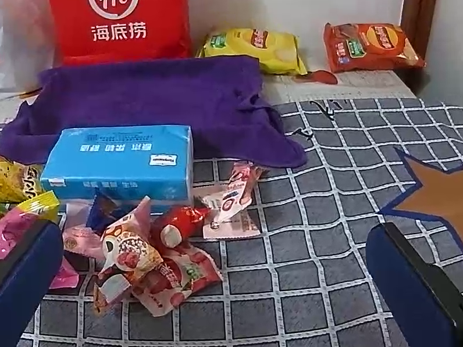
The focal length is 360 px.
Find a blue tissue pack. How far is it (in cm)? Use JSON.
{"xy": [128, 165], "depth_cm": 34.7}
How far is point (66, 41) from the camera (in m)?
0.58
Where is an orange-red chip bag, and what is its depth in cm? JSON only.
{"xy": [354, 46], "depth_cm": 62.4}
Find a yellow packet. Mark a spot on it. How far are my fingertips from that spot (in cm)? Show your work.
Where the fingertips would meet: at (218, 220), depth: about 12.9 cm
Yellow packet: at (277, 49), depth: about 61.7 cm
Ahead = object depth - fingertip depth = 61.7 - 12.9 = 48.8 cm
Right of the fingertips: about 10.8 cm
Down from the fingertips: about -16.3 cm
Straight-line distance = sqrt(ahead^2 + right^2 + down^2) = sqrt(48.8^2 + 10.8^2 + (-16.3)^2) = 52.6 cm
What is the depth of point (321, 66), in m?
0.64
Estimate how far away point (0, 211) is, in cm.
32.5
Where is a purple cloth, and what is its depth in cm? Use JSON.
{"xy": [212, 96], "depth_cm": 54.6}
